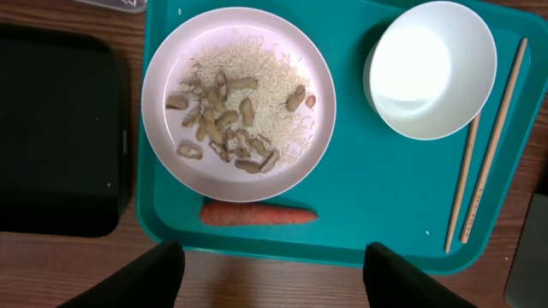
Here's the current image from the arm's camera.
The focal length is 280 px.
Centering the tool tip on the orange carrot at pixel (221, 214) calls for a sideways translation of 0.05 m to the left.
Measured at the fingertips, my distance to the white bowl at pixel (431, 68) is 0.28 m.
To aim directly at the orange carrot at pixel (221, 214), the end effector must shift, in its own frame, down.
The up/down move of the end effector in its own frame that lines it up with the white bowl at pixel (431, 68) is 0.03 m up.
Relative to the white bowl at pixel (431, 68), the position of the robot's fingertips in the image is lower.
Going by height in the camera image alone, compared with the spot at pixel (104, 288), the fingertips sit higher.
